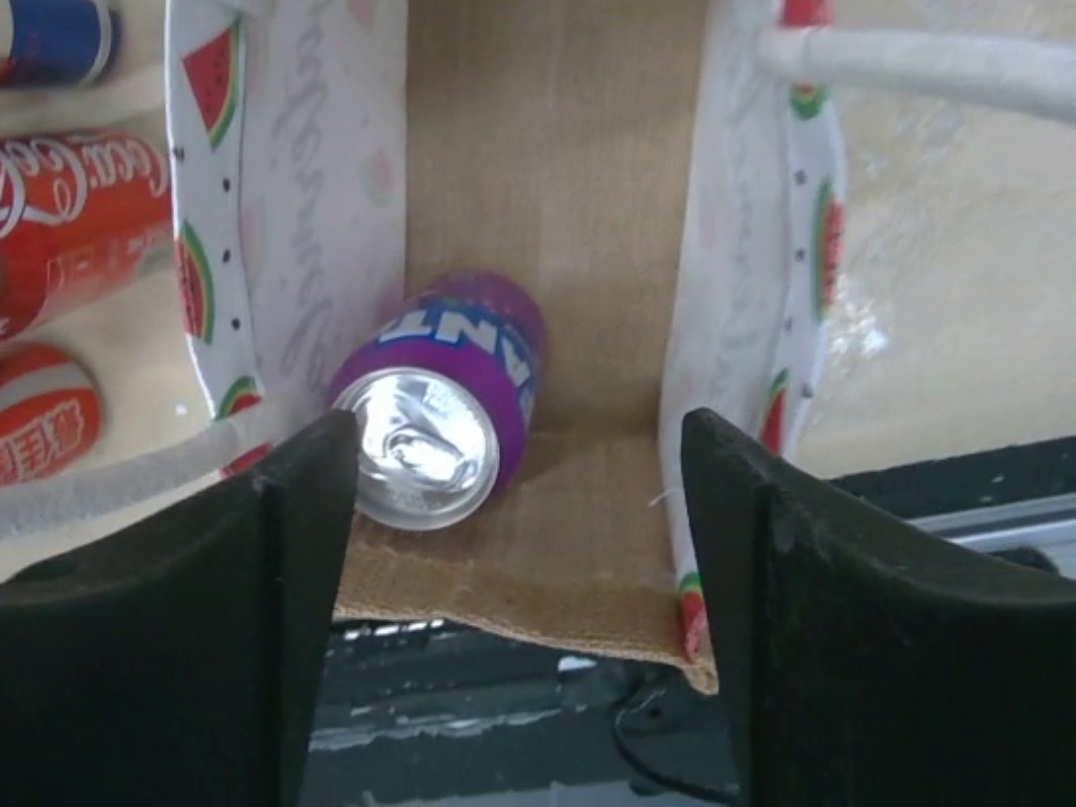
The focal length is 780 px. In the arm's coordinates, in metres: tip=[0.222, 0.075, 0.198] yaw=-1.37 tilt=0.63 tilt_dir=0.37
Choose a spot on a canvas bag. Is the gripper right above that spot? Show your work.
Canvas bag: at (577, 117)
Going straight down, the gripper lands at: (579, 263)
Error right in the image ≈ -0.001 m
Error up in the image ≈ 0.059 m
Image right, in the arm's axes = (cos(yaw), sin(yaw)) = (cos(-1.37), sin(-1.37)) = (0.199, -0.980)
Image up, in the arm's axes = (-sin(yaw), cos(yaw)) = (0.980, 0.199)
Move = error right × image right + error up × image up = -0.001 × (0.199, -0.980) + 0.059 × (0.980, 0.199) = (0.058, 0.013) m
New position = tip + move = (0.222, 0.075) + (0.058, 0.013) = (0.280, 0.088) m
Length of the move = √(0.058² + 0.013²) = 0.059 m
Lined up (within 0.02 m)? 0.059 ≥ 0.02, so no
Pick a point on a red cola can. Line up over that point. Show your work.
Red cola can: at (6, 233)
Going straight down, the gripper lands at: (579, 263)
Error right in the image ≈ -0.166 m
Error up in the image ≈ 0.027 m
Image right, in the arm's axes = (cos(yaw), sin(yaw)) = (cos(-1.37), sin(-1.37)) = (0.199, -0.980)
Image up, in the arm's axes = (-sin(yaw), cos(yaw)) = (0.980, 0.199)
Move = error right × image right + error up × image up = -0.166 × (0.199, -0.980) + 0.027 × (0.980, 0.199) = (-0.007, 0.168) m
New position = tip + move = (0.222, 0.075) + (-0.007, 0.168) = (0.215, 0.243) m
Length of the move = √((-0.007)² + 0.168²) = 0.168 m
Lined up before moving (within 0.02 m)? 0.168 ≥ 0.02, so no
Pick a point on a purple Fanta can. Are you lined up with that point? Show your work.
Purple Fanta can: at (441, 387)
Going straight down, the gripper lands at: (579, 263)
Error right in the image ≈ -0.034 m
Error up in the image ≈ -0.018 m
Image right, in the arm's axes = (cos(yaw), sin(yaw)) = (cos(-1.37), sin(-1.37)) = (0.199, -0.980)
Image up, in the arm's axes = (-sin(yaw), cos(yaw)) = (0.980, 0.199)
Move = error right × image right + error up × image up = -0.034 × (0.199, -0.980) + (-0.018) × (0.980, 0.199) = (-0.024, 0.030) m
New position = tip + move = (0.222, 0.075) + (-0.024, 0.030) = (0.198, 0.105) m
Length of the move = √((-0.024)² + 0.030²) = 0.038 m
Lined up (within 0.02 m)? 0.038 ≥ 0.02, so no
